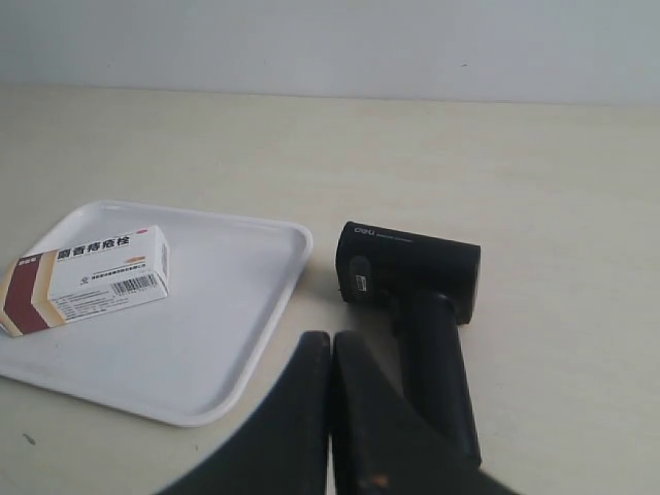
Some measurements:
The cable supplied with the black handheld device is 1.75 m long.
Q1. Say the depth of the scanner at (414, 274).
A1. 33 cm.

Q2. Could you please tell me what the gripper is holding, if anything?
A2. Nothing that can be seen

Q3. The tray at (237, 340) is how far from the camera?
A3. 38 cm.

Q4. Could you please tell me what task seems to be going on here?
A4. Scanning a medicine box's barcode

Q5. What depth would a depth sensor at the camera report for the medicine box at (89, 276)?
A5. 40 cm.

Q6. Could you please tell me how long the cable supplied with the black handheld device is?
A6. 1.75 m

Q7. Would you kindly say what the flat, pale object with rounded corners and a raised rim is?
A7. A tray

Q8. Any idea how far the medicine box at (89, 276) is from the tray at (237, 340)?
A8. 13 cm.

